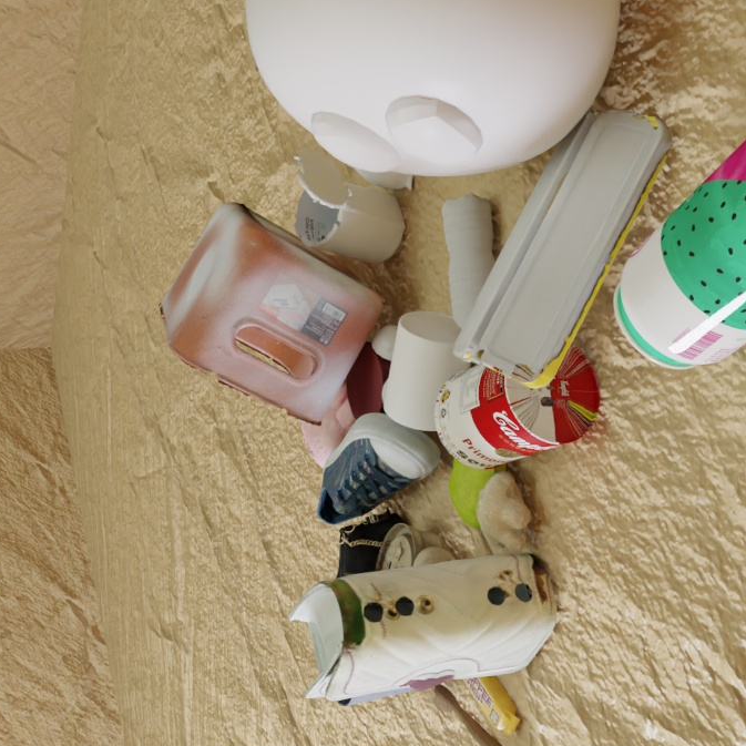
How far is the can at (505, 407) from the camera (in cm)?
82.0
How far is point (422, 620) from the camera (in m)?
0.82
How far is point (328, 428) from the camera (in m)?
1.19
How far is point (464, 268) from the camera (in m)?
0.89
